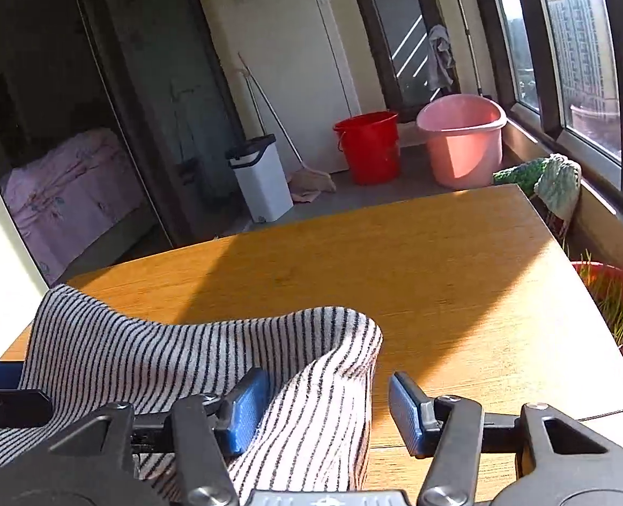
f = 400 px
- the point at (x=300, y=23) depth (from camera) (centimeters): 194
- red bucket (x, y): (x=369, y=145)
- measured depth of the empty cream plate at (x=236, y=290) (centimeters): Not in view.
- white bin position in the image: (x=259, y=177)
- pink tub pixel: (x=463, y=140)
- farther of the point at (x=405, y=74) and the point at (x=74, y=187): point at (x=405, y=74)
